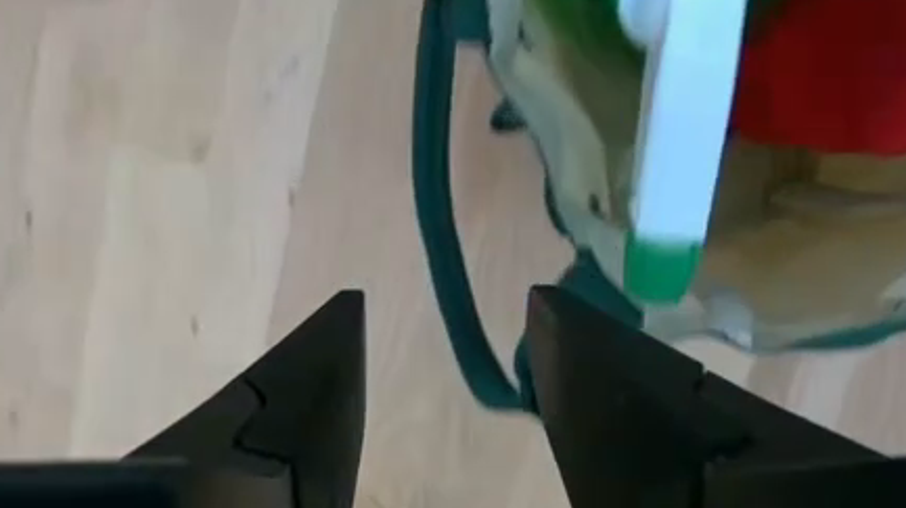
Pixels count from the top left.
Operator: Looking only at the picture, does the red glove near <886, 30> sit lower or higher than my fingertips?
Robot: higher
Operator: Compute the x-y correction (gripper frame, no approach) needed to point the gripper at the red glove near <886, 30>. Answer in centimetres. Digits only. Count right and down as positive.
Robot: 12.6, -3.5
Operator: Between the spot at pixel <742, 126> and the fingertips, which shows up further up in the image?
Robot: the spot at pixel <742, 126>
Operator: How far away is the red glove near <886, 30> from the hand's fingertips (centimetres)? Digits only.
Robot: 15.7
